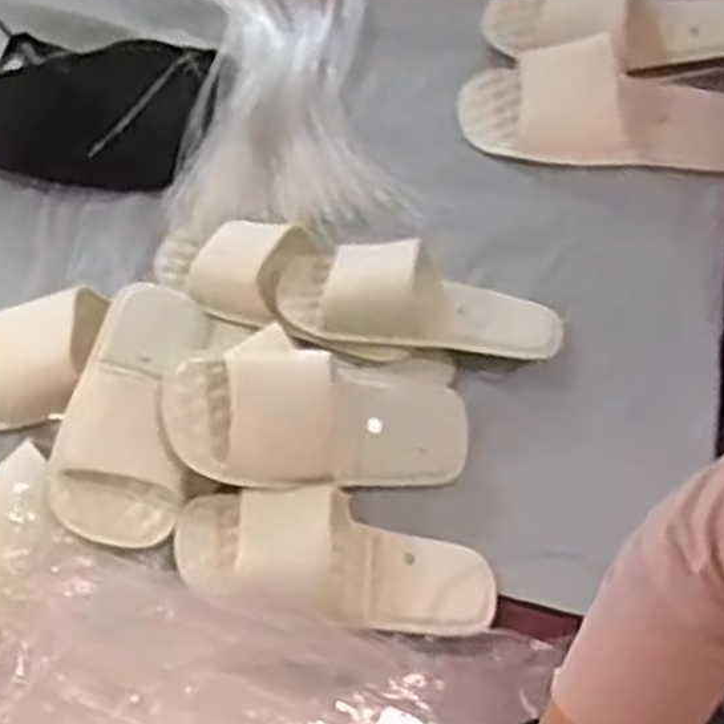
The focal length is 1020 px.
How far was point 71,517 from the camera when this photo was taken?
0.70m

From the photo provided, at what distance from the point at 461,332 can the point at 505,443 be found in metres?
0.09

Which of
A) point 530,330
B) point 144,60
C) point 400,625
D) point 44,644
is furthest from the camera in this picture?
point 144,60

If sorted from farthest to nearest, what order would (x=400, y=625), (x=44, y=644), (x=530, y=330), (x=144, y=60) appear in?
1. (x=144, y=60)
2. (x=530, y=330)
3. (x=400, y=625)
4. (x=44, y=644)

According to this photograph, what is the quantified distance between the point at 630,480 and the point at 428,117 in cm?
37.9

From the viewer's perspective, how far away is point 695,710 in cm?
45.5

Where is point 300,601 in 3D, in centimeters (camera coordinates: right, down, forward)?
(-4.2, 16.6, 68.6)

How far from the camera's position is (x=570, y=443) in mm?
810

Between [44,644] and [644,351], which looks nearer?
[44,644]

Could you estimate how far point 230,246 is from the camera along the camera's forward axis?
818mm

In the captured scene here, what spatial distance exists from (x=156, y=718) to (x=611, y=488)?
0.40m

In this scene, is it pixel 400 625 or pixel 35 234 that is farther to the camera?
pixel 35 234

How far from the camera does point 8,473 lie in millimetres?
728

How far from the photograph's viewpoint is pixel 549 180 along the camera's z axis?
35.99 inches

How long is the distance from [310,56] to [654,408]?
0.45m

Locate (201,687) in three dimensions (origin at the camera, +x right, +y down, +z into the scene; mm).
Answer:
(-102, 207, 622)

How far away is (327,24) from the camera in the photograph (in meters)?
0.98

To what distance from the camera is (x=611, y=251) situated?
0.89m

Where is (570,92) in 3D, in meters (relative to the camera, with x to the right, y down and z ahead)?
(0.183, -0.236, 0.944)

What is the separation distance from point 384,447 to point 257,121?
1.089 ft

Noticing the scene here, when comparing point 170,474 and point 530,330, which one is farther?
point 530,330

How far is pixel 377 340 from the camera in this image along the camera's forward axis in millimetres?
801

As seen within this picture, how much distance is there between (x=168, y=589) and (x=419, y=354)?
277mm
